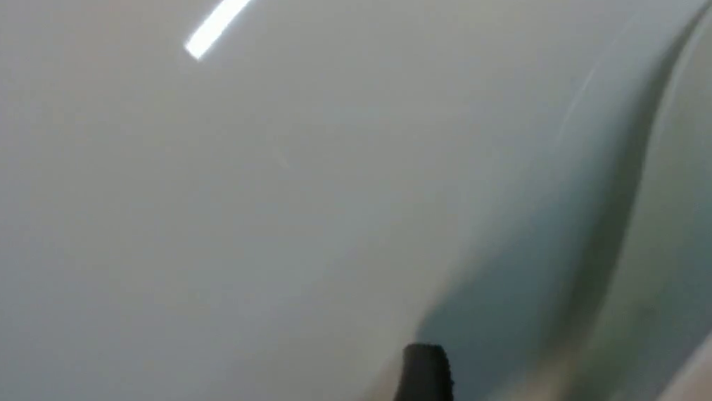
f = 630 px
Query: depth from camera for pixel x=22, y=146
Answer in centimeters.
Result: Maybe 11.0 centimeters.
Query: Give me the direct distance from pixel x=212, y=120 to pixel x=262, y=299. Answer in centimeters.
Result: Just about 3.4 centimeters.
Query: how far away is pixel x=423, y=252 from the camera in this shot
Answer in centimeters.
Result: Looks like 11.9 centimeters.
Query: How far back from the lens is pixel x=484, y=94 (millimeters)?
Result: Close to 117 millimeters.
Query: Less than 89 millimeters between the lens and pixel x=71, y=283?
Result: No.
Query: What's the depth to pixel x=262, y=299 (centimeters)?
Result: 11.7 centimeters or so.
